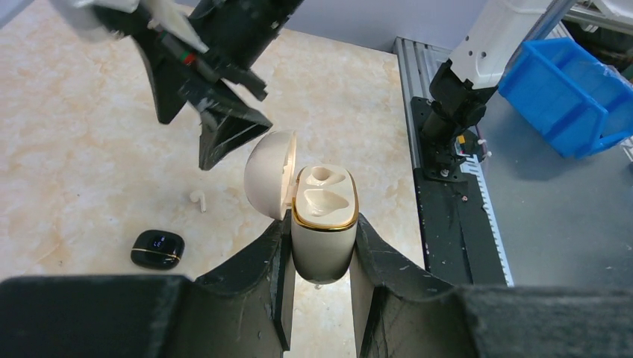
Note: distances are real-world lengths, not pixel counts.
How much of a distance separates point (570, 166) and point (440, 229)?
0.362 m

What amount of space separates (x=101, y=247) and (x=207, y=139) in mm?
216

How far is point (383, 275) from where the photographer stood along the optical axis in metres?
0.078

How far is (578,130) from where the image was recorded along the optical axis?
0.596 m

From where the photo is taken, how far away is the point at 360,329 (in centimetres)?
9.1

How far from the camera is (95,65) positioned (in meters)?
0.524

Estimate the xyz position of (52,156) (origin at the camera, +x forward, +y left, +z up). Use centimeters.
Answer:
(41.8, 35.3, 2.9)

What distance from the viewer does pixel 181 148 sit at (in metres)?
0.469

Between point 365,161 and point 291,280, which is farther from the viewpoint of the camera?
point 365,161

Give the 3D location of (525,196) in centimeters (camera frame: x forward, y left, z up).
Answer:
(55.9, -35.7, -3.1)

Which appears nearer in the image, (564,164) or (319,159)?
(319,159)

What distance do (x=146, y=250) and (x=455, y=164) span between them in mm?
479

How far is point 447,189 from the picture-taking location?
1.737 ft

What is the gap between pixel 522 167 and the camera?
60.2cm

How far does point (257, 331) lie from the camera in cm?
6.2

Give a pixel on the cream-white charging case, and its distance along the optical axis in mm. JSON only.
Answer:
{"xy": [322, 224], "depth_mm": 100}

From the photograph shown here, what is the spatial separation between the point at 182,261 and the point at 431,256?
1.080 ft

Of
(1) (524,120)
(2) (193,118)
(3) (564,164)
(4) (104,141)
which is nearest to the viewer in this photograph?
(4) (104,141)
